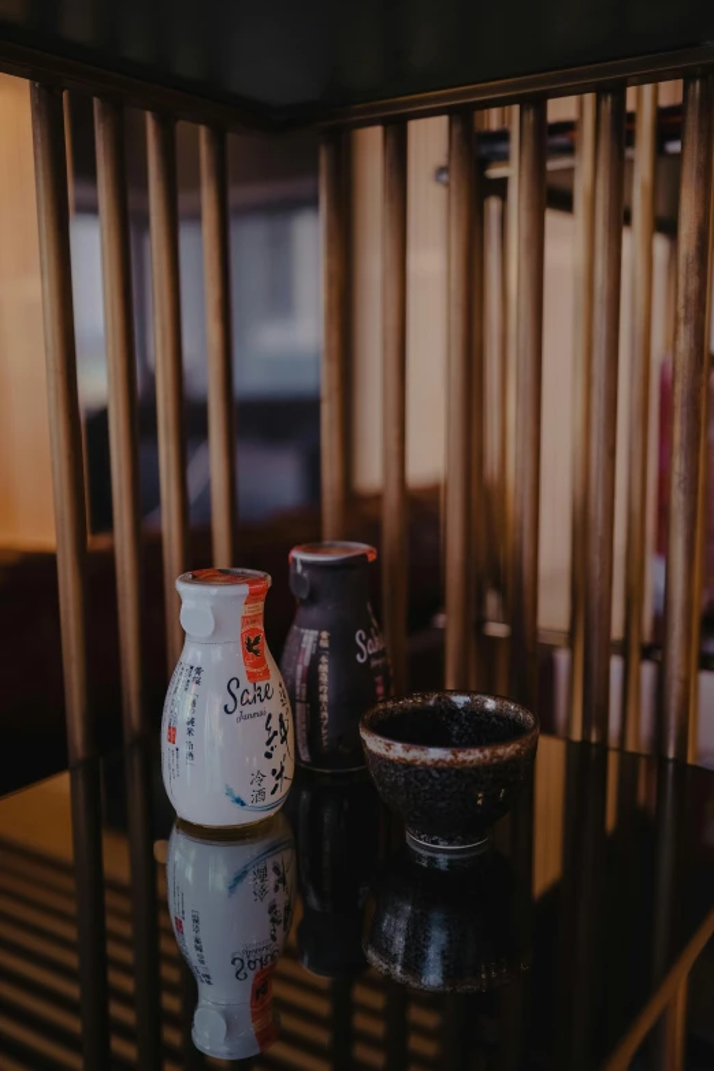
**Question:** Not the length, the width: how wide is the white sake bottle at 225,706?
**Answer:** 65 millimetres

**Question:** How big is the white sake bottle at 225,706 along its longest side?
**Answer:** 136 millimetres

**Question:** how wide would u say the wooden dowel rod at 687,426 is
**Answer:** 16 millimetres

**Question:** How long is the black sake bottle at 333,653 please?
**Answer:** 133 millimetres

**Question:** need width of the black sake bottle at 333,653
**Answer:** 61 millimetres

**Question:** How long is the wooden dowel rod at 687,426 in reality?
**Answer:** 393 millimetres

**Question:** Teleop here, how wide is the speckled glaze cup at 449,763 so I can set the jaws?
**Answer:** 82 millimetres

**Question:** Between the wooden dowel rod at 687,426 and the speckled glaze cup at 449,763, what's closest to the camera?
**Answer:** the speckled glaze cup

